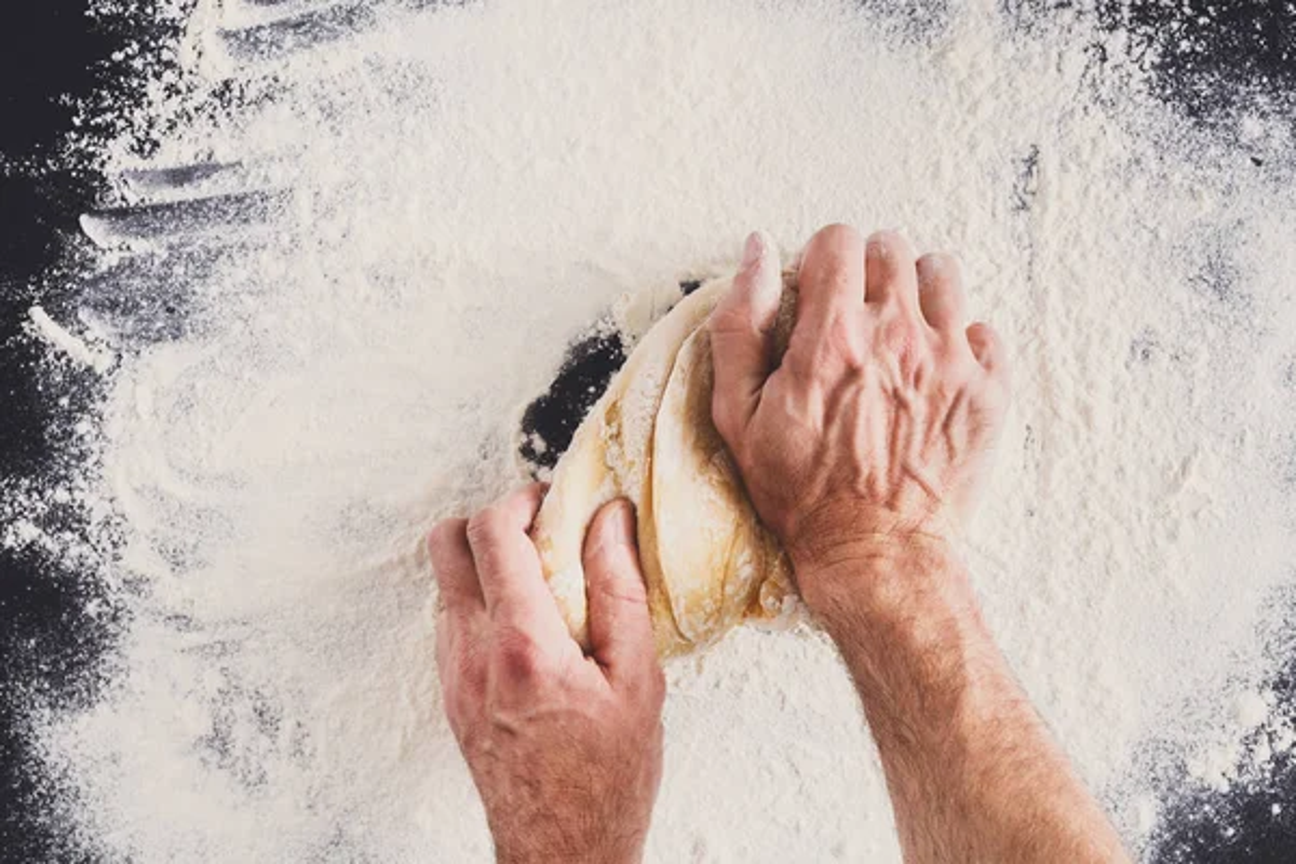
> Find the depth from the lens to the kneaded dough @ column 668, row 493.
Around 632 mm.
